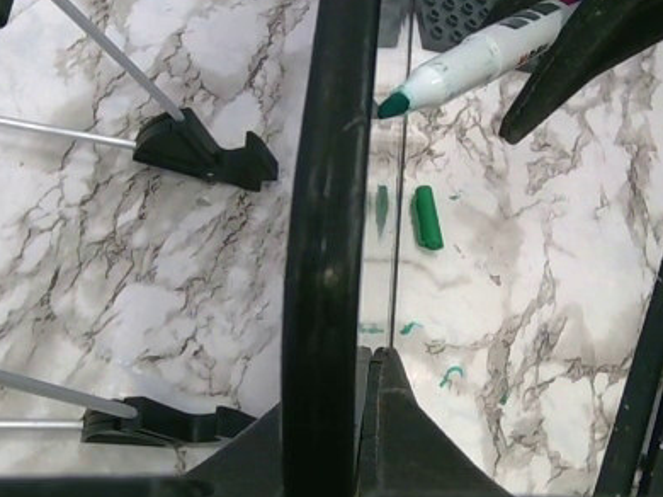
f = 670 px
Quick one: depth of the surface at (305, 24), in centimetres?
That's 44.8 cm.
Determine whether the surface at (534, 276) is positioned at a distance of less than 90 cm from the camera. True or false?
true
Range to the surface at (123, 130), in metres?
About 0.371 m from the camera.
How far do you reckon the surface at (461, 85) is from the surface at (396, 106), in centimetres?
Around 1.6 cm, point to point.
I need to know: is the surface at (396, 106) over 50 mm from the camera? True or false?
true
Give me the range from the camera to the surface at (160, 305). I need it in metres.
That's 0.333 m.
